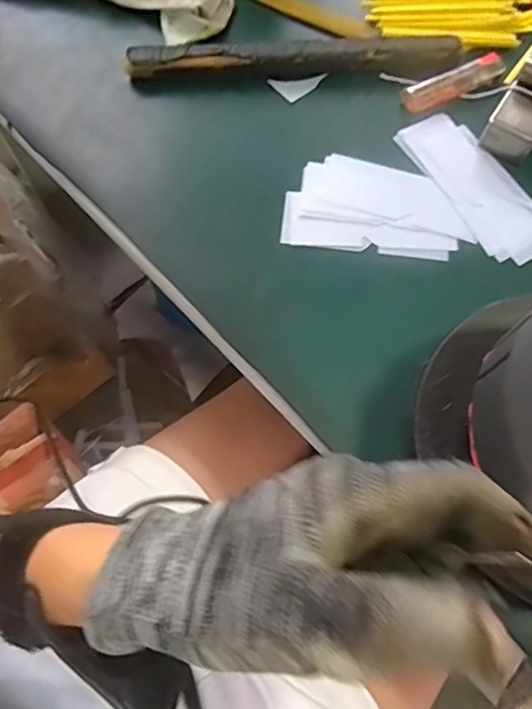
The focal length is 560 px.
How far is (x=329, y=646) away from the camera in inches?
5.81

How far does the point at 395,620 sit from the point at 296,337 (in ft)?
0.87

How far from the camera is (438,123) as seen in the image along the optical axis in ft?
1.42

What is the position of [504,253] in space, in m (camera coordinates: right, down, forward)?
(0.170, -0.072, 0.395)

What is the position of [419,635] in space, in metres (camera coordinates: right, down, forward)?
(0.037, 0.068, 0.136)

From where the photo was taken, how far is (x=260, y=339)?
390mm

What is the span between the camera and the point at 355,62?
44.0 centimetres

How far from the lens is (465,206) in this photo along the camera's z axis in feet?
1.33

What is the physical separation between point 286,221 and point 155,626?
0.30 m

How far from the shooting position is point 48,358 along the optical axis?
0.80m

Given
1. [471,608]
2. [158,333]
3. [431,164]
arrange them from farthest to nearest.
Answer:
[158,333]
[431,164]
[471,608]

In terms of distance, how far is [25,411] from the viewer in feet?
1.92

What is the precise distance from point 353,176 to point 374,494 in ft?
0.99

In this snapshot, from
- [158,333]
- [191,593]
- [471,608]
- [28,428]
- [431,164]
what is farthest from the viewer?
[158,333]

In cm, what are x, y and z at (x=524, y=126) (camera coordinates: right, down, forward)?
(18.7, -16.5, 40.3)

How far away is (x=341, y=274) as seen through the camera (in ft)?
1.29

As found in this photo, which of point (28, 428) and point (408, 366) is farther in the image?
point (28, 428)

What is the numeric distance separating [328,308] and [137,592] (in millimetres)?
253

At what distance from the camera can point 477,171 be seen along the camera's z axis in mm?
418

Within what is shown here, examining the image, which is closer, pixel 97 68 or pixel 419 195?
pixel 419 195

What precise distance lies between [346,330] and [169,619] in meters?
0.25

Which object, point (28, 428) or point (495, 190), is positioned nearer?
point (495, 190)

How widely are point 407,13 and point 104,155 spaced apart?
27.3 cm
